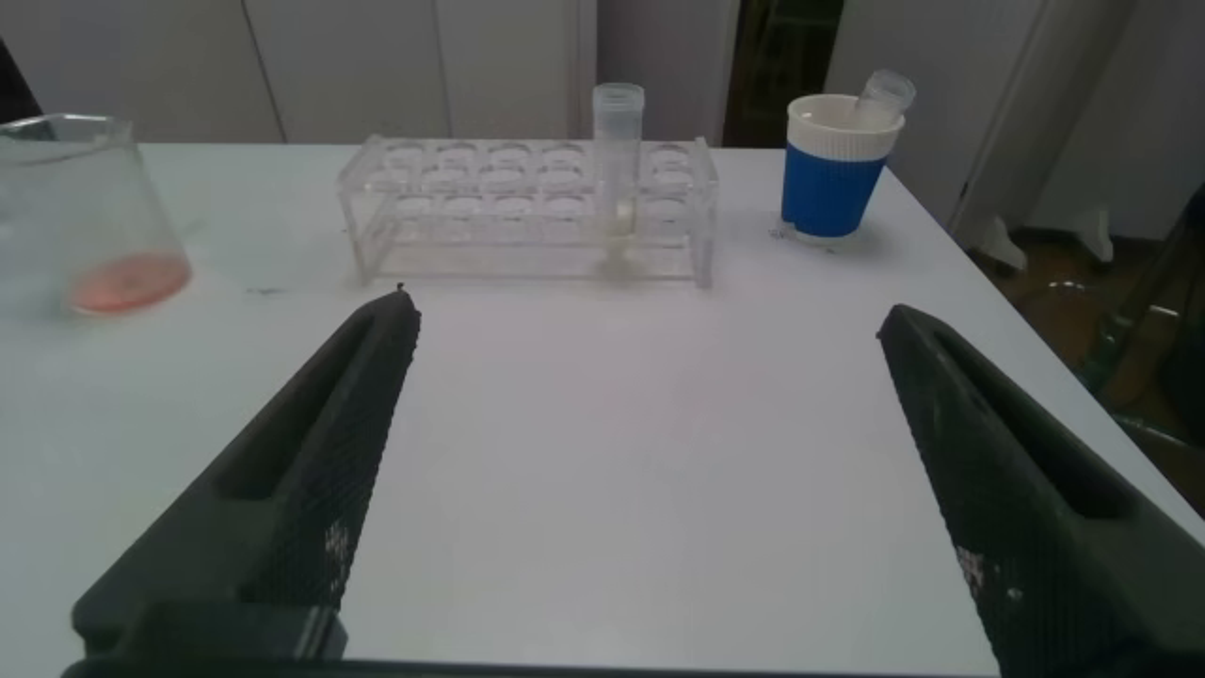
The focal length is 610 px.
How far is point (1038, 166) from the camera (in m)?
1.64
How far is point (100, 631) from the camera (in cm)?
6.2
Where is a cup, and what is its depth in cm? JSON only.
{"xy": [838, 140], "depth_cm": 40.1}
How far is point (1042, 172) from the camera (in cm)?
168.6
